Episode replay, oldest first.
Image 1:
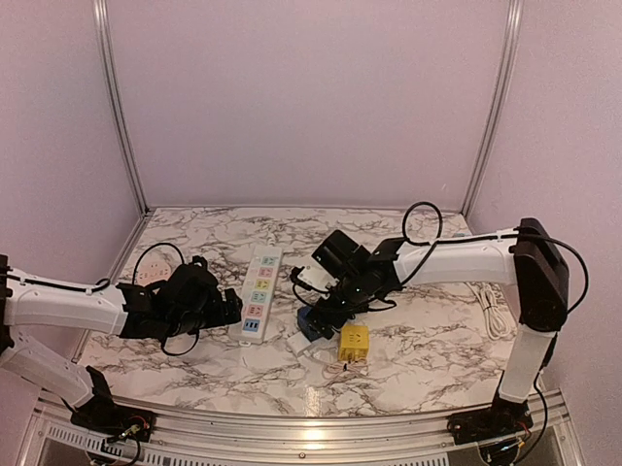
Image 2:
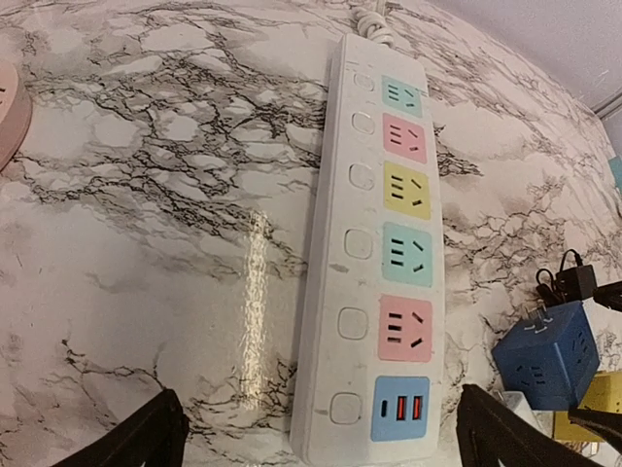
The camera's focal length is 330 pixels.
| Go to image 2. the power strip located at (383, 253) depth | 174mm |
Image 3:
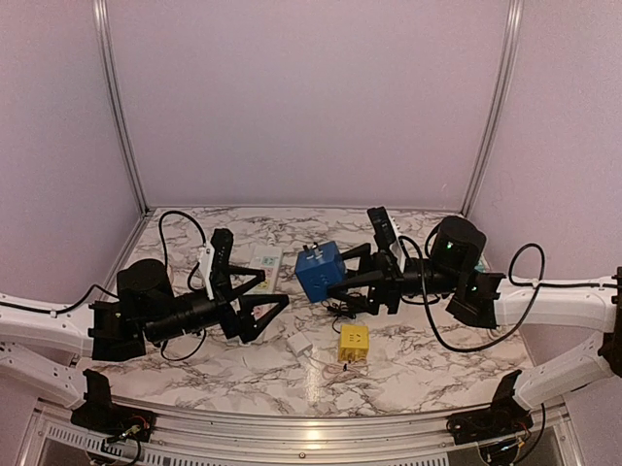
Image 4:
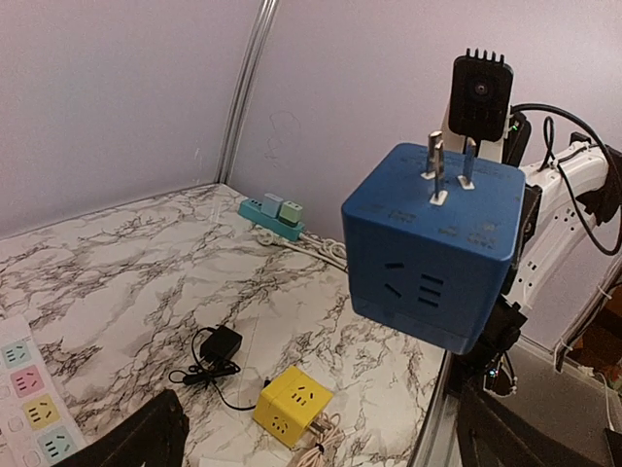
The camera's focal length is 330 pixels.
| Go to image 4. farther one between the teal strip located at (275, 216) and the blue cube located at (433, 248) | The teal strip |
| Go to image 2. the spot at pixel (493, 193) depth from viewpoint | 272mm |
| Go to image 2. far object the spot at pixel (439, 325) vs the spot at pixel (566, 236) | The spot at pixel (566, 236) |
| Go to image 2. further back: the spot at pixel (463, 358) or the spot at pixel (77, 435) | The spot at pixel (463, 358) |
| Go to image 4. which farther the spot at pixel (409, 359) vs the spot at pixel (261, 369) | The spot at pixel (409, 359) |
